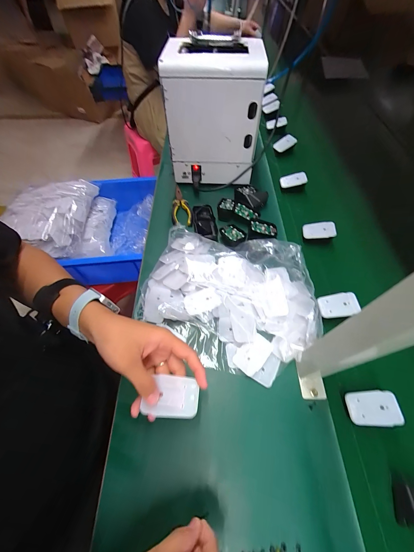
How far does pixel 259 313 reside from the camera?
1.383 ft

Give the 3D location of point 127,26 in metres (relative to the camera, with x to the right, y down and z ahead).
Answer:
(-0.336, -1.051, 0.960)

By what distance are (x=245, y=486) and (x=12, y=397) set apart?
1.409ft

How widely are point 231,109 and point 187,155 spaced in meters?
0.15

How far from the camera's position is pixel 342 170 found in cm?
107.4

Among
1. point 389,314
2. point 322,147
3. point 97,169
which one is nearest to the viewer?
point 389,314

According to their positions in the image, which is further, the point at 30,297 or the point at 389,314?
the point at 30,297

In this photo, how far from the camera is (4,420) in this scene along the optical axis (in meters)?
0.40

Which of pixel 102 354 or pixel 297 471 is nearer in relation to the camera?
pixel 102 354

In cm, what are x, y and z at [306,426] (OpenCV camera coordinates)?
(15.5, 23.6, 35.7)

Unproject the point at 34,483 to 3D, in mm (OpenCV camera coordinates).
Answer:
(-268, 323, 355)

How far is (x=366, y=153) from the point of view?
100.0 cm

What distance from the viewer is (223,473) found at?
0.34 m

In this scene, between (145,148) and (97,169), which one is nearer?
(145,148)

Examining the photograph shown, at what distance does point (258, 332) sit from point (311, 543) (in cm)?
27.0

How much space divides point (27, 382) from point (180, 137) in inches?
24.45

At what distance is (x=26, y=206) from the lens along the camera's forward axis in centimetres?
67.9

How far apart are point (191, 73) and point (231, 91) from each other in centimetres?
8.5

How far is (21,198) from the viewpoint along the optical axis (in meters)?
0.69

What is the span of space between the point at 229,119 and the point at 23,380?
2.248 ft

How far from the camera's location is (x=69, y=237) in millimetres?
697

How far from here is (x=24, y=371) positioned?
1.459ft

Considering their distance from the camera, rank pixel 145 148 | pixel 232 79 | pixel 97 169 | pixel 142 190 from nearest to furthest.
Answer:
pixel 232 79, pixel 142 190, pixel 145 148, pixel 97 169
